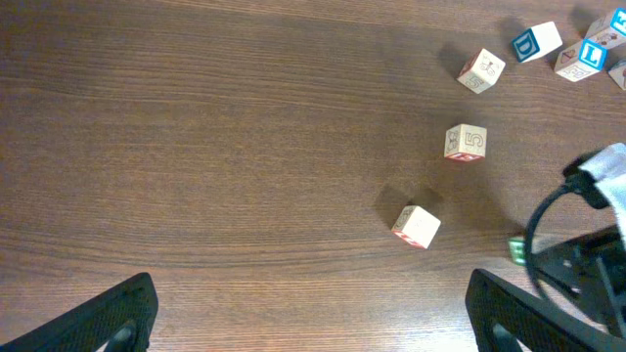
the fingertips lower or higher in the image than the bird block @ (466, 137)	lower
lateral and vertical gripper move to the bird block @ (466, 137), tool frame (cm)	right by 15.6; down by 3.4
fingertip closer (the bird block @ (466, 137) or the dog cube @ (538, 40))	bird block
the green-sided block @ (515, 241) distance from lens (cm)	34.9
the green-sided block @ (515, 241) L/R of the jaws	right
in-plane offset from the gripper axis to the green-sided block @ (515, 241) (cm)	right by 22.4; down by 14.6
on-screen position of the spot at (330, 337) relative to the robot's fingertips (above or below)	below
